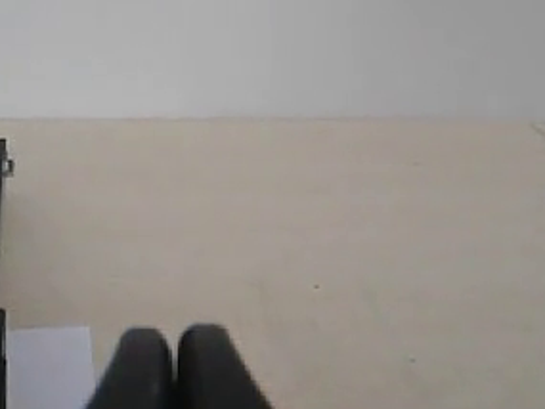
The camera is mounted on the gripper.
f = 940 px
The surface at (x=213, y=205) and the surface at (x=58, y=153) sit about twelve centimetres from each other.
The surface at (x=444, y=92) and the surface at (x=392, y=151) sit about eight centimetres from each other.
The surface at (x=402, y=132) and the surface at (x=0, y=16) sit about thirty centimetres from each other.
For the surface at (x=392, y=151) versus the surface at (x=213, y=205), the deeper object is the surface at (x=392, y=151).
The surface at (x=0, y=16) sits sixty-three centimetres from the camera.
